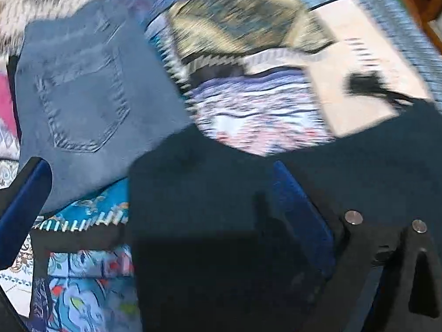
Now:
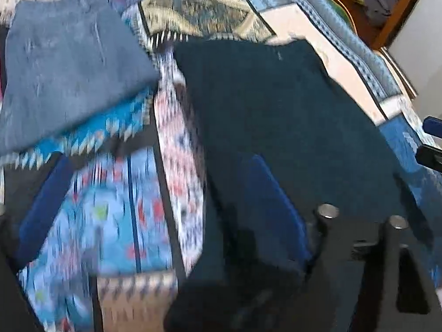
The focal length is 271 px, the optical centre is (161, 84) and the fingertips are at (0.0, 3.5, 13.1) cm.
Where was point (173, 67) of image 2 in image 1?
[214, 105]
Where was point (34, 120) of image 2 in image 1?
[54, 178]
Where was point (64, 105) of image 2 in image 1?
[84, 163]
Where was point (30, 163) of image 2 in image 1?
[55, 228]
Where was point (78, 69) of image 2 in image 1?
[97, 113]
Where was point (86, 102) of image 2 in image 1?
[108, 162]
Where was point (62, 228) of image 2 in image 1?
[92, 310]
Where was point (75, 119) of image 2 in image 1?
[98, 183]
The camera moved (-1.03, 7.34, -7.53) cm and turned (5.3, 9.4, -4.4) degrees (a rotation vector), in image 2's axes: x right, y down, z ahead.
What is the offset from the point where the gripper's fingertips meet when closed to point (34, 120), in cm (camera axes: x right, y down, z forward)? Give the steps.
In image 1: (54, 178)
Lens distortion: too large to triangulate
Depth ≈ 31.5 cm
Right of the camera ≈ -16.1 cm
Down from the camera ≈ 4.6 cm
Offset = (right, down, depth) − fingertips = (-16.1, 4.6, 31.5) − (0.0, 3.5, 13.1) = (-16.1, 1.1, 18.4) cm
Would the fingertips close on that exact spot? no
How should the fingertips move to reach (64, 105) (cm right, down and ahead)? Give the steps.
In image 1: (84, 163)
Lens distortion: small
Corrected for the turn = (84, 163) rotated by (-5.3, -9.4, 4.4) degrees = (22, 189)
Shift in y = 189 − 105 = 84 px
Pixels from centre = 189 − 84 = 105 px
Depth = (focal length × move down − pixels from centre × move ahead) / shift = (271 × 7.34 − 105 × (-7.53)) / 84 = (1989.14 − (-790.65)) / 84 = 2779.79 / 84 = 33.1 cm
Right of the camera ≈ -12.5 cm
Down from the camera ≈ 2.7 cm
Offset = (right, down, depth) − fingertips = (-12.5, 2.7, 33.1) − (0.0, 3.5, 13.1) = (-12.5, -0.8, 20.0) cm
Would the fingertips close on that exact spot? no
